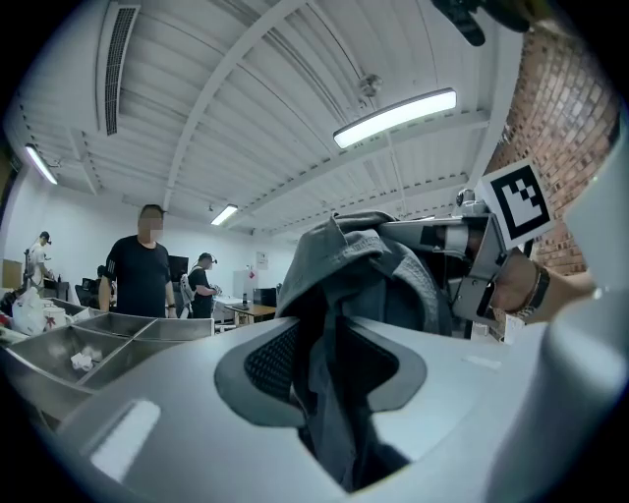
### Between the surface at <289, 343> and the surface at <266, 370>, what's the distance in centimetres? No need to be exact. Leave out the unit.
2

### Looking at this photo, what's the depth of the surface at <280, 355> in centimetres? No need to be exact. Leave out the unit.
7

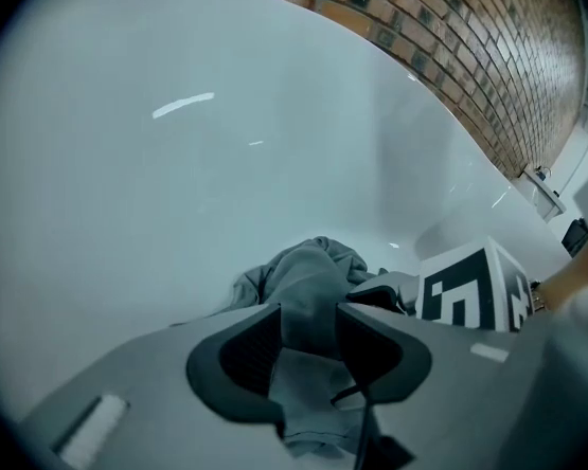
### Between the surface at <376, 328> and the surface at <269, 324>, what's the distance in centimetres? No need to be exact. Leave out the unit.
6

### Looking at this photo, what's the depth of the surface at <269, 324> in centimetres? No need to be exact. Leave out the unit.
9

